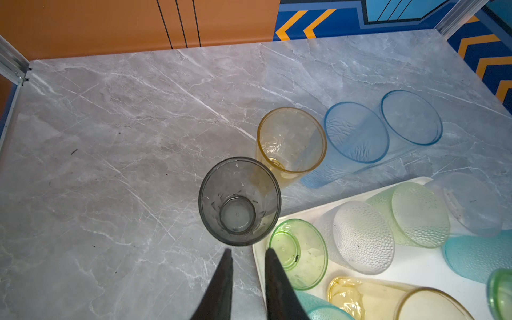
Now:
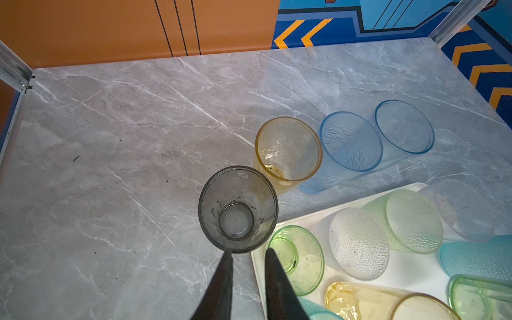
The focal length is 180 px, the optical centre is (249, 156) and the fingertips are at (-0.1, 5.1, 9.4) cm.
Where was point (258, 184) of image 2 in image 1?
[260, 177]
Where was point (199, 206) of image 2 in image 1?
[199, 200]
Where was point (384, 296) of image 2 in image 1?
[390, 291]
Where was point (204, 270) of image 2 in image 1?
[205, 264]
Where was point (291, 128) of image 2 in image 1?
[293, 120]
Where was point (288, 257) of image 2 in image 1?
[290, 251]
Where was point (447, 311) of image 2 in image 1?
[456, 305]
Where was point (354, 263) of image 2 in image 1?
[358, 257]
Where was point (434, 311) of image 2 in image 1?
[442, 305]
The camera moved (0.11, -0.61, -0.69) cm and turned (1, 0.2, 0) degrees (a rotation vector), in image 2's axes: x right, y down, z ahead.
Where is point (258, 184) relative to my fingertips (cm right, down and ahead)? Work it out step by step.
Match in image 1: (260, 177)
Lens distortion: small
With the camera's turn undone = (260, 177) rotated by (-1, -0.2, 0) degrees = (259, 180)
Parallax in y = 180 - 184 = -4 px, too small to triangulate
Depth ≈ 22.0 cm
Right of the camera ≈ 1.1 cm
Down from the camera ≈ 3.2 cm
Offset = (right, down, depth) - fingertips = (1.1, 3.2, 22.0) - (-0.1, 5.1, 9.4) = (1.2, -1.9, 12.6) cm
Is that point where the fingertips would close? no
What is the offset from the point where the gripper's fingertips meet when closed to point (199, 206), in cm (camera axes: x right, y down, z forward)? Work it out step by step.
Match in image 1: (199, 200)
Lens distortion: small
With the camera's turn undone = (199, 200) rotated by (-1, -0.2, 0) degrees = (198, 203)
Parallax in y = 203 - 206 = -3 px, too small to triangulate
Depth ≈ 18.4 cm
Right of the camera ≈ -5.2 cm
Down from the camera ≈ 4.8 cm
Offset = (right, down, depth) - fingertips = (-5.2, 4.8, 18.4) - (-0.1, 5.1, 9.4) = (-5.1, -0.3, 9.0) cm
Is that point where the fingertips would close? no
